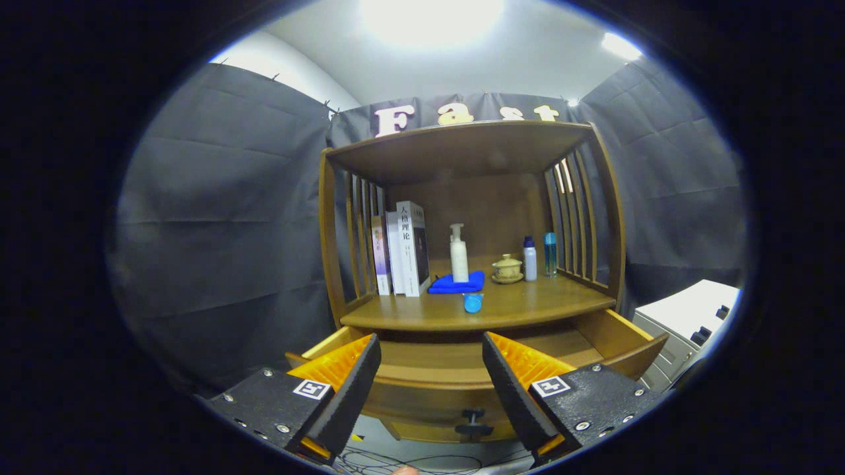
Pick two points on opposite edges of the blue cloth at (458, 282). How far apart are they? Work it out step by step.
Physical span ≈ 14.0 cm
Edge pixels: (430, 286), (483, 280)
Span in pixels = √((483 − 430)² + (286 − 280)²) = 53 px
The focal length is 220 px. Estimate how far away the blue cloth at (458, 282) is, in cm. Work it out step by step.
Distance = focal length × physical span / span in pixels = 220 × 14.0 / 53 = 58.1 cm
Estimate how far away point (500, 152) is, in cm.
43.8
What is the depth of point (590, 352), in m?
0.271
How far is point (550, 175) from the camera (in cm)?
55.7
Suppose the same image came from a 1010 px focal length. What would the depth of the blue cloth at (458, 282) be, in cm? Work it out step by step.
Distance = focal length × physical span / span in pixels = 1010 × 14.0 / 53 = 266.8 cm
